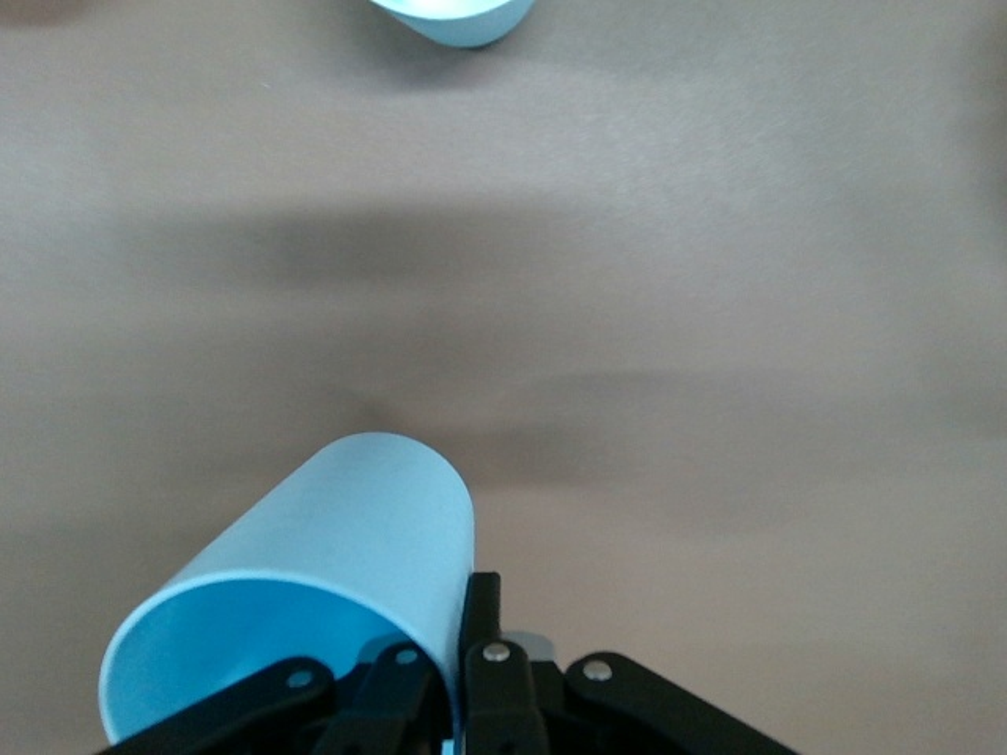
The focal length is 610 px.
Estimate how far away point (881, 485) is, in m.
0.27
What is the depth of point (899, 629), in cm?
29.8
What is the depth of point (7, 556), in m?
0.29
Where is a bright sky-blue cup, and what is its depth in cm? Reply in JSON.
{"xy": [354, 554], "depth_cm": 12.1}
